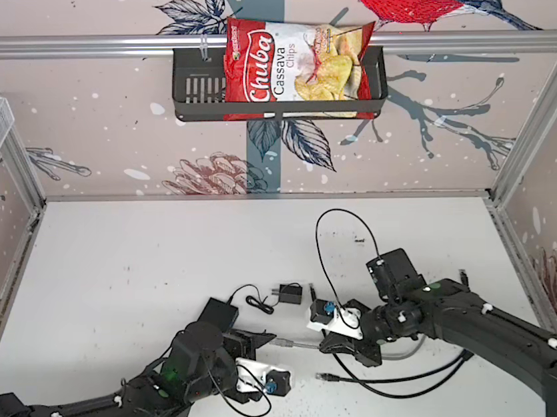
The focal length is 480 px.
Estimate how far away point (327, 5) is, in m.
0.94
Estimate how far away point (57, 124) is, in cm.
114.2
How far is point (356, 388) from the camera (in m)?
0.92
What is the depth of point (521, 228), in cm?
121.8
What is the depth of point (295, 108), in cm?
92.9
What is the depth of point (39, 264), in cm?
113.1
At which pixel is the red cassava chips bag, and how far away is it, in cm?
(267, 60), 90.9 cm
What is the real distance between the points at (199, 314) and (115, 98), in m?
0.52
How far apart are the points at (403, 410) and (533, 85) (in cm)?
75.7
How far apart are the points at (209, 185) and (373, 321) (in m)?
0.65
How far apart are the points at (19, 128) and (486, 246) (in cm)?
114.5
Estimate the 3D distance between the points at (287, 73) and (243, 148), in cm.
31.5
